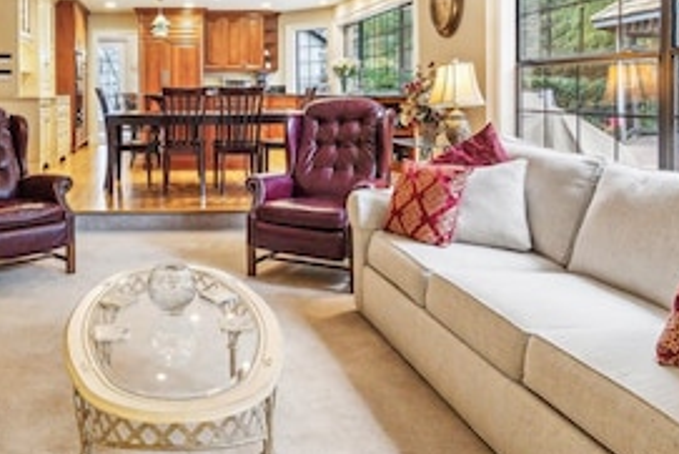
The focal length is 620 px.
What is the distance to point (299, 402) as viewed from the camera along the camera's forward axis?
99.7 inches

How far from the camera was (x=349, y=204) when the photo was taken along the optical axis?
3463mm

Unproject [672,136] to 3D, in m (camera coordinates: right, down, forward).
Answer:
(1.59, -0.51, 3.70)

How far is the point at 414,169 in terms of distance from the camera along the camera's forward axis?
10.7 ft

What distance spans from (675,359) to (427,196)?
1384 millimetres

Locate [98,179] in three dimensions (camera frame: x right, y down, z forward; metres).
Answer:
(-2.71, -0.51, 6.62)

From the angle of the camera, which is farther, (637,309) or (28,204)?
(28,204)

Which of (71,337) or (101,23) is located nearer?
(71,337)

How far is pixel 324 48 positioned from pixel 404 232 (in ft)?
28.6

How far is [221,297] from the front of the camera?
2184mm

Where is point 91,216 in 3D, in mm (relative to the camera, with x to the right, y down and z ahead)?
(-2037, -62, 4841)

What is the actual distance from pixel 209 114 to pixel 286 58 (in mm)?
6066

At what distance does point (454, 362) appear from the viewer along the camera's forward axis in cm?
251

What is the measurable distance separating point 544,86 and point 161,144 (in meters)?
3.36

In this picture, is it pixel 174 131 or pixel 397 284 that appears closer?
pixel 397 284

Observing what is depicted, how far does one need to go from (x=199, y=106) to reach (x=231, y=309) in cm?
397

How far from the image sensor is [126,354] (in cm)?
184

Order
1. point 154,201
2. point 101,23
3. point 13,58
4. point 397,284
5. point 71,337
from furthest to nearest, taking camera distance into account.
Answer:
point 101,23 > point 13,58 > point 154,201 > point 397,284 > point 71,337

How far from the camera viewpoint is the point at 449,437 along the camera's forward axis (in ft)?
7.95

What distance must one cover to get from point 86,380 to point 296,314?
188cm

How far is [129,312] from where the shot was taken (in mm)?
2081

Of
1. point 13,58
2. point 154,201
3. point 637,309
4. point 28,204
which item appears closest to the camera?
point 637,309

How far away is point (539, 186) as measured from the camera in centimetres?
321
